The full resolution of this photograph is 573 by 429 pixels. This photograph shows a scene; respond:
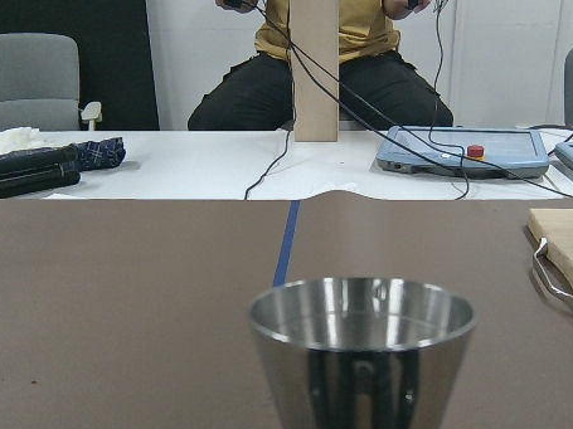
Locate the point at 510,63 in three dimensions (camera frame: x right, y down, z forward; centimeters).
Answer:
(93.6, -63.2, 240.6)

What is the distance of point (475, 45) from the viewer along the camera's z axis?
2.387m

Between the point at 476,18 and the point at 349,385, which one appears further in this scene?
the point at 476,18

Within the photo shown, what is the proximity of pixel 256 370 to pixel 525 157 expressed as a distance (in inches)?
30.85

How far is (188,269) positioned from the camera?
0.518 metres

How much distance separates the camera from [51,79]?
7.498 ft

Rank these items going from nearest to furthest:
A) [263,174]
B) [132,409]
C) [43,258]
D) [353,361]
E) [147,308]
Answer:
[353,361]
[132,409]
[147,308]
[43,258]
[263,174]

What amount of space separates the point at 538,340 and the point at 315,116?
2.903ft

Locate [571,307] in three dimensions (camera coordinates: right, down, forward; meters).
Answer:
(0.214, 0.070, 0.430)

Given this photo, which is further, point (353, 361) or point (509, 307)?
point (509, 307)

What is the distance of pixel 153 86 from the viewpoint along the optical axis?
239.9 cm

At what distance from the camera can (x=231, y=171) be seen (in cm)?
108.4

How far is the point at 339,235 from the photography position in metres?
0.571

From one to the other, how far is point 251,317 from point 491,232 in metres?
0.442

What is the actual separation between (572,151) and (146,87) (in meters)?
1.791

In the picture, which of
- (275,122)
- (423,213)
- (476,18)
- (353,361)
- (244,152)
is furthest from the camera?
(476,18)

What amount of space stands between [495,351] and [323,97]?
0.885 meters

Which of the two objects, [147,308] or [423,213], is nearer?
[147,308]

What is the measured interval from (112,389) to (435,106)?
3.825ft

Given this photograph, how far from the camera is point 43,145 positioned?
123.3cm

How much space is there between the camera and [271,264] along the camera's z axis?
52.1cm

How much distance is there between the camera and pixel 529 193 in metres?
0.925

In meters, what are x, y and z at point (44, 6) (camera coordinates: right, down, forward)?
(-0.929, -0.800, 2.298)
